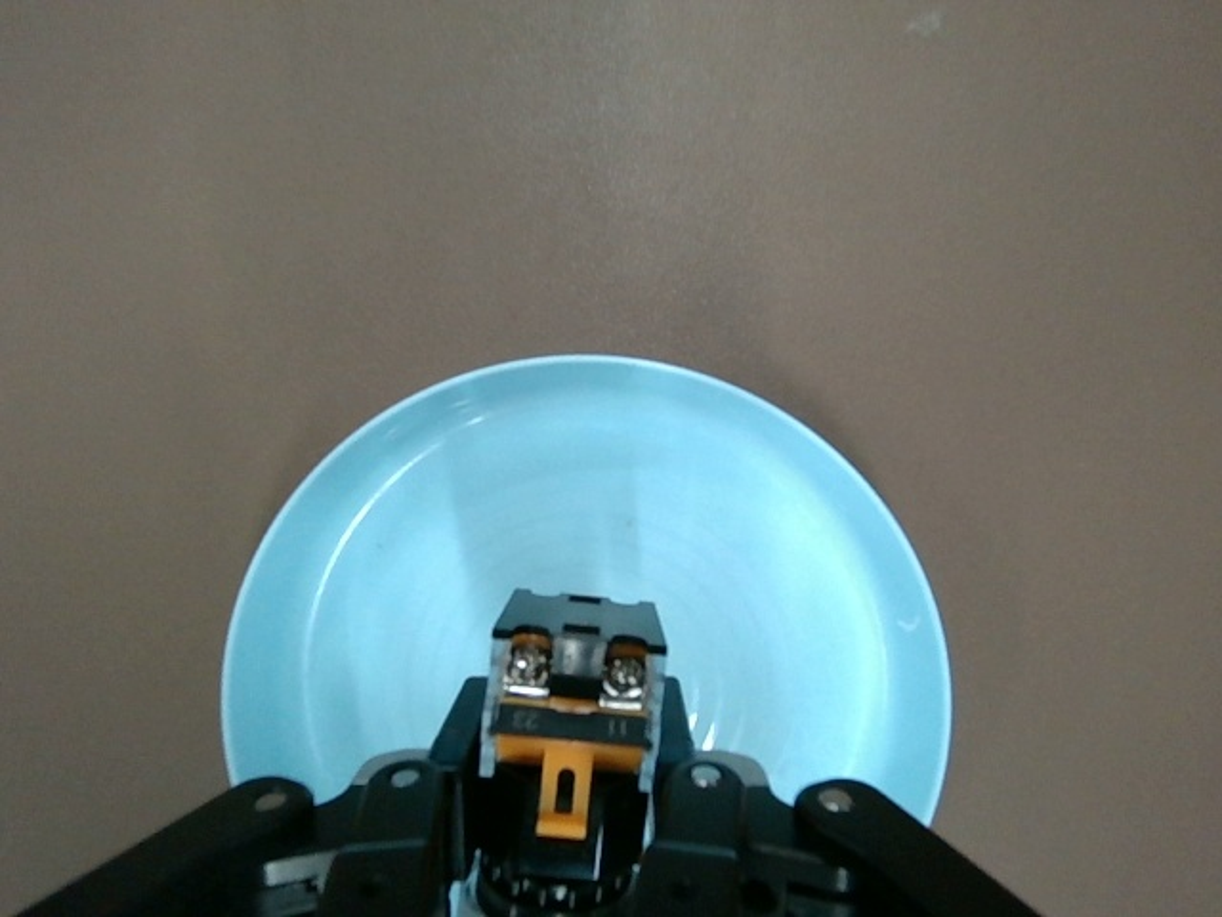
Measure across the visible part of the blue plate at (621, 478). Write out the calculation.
Actual size ≈ 17.1 cm
Opposite edges: (251, 569), (931, 594)
Size in the image = √((931 - 251)² + (594 - 569)²) = 680 px
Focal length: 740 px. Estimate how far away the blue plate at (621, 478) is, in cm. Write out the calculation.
Depth = focal length · actual size / size in the image = 740 · 17.1 / 680 = 18.6 cm
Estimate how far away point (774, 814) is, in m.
0.116
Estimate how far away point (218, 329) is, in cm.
19.6
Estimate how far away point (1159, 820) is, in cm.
21.0
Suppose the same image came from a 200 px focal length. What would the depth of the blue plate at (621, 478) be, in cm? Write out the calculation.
Depth = focal length · actual size / size in the image = 200 · 17.1 / 680 = 5.0 cm
